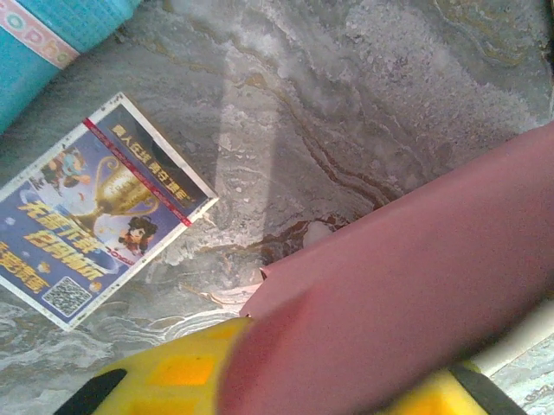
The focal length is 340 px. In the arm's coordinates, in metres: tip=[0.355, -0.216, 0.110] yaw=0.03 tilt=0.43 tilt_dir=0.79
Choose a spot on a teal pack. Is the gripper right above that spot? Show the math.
Teal pack: pixel (52, 29)
Spot straight below the gripper: (230, 248)
Offset right in the image ≈ -0.063 m
Offset up in the image ≈ 0.090 m
Image right, in the arm's axes = (cos(yaw), sin(yaw)) = (cos(0.03), sin(0.03)) = (1.000, 0.030)
Image up, in the arm's axes = (-sin(yaw), cos(yaw)) = (-0.030, 1.000)
Move = offset right * image right + offset up * image up = -0.063 * (1.000, 0.030) + 0.090 * (-0.030, 1.000) = (-0.066, 0.088) m
New position = tip + move = (0.355, -0.216) + (-0.066, 0.088) = (0.289, -0.128) m
Length of the move = sqrt((-0.066)^2 + 0.088^2) = 0.110 m
Lined up (within 0.02 m)? 0.110 >= 0.02, so no
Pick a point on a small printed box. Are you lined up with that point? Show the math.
Small printed box: pixel (96, 208)
Spot straight below the gripper: (230, 248)
Offset right in the image ≈ -0.059 m
Offset up in the image ≈ 0.027 m
Image right, in the arm's axes = (cos(yaw), sin(yaw)) = (cos(0.03), sin(0.03)) = (1.000, 0.030)
Image up, in the arm's axes = (-sin(yaw), cos(yaw)) = (-0.030, 1.000)
Move = offset right * image right + offset up * image up = -0.059 * (1.000, 0.030) + 0.027 * (-0.030, 1.000) = (-0.060, 0.025) m
New position = tip + move = (0.355, -0.216) + (-0.060, 0.025) = (0.295, -0.191) m
Length of the move = sqrt((-0.060)^2 + 0.025^2) = 0.065 m
Lined up (within 0.02 m)? 0.065 >= 0.02, so no
